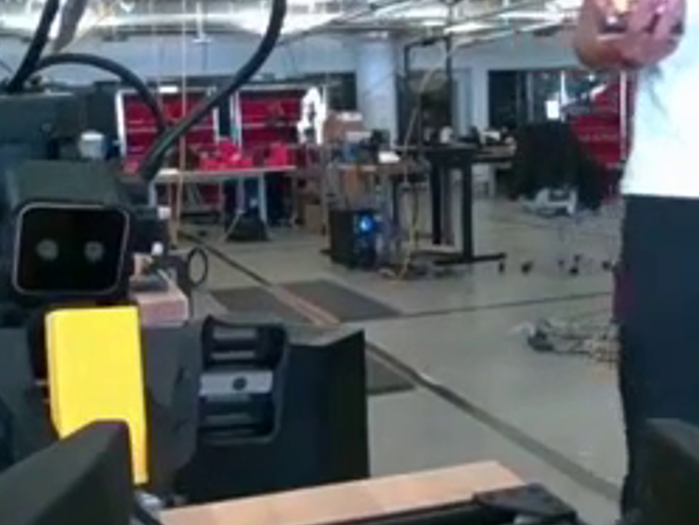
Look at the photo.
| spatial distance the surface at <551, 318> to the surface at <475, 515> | 4.19 m |
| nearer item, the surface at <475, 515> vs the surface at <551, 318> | the surface at <475, 515> |
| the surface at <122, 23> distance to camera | 5.22 m |
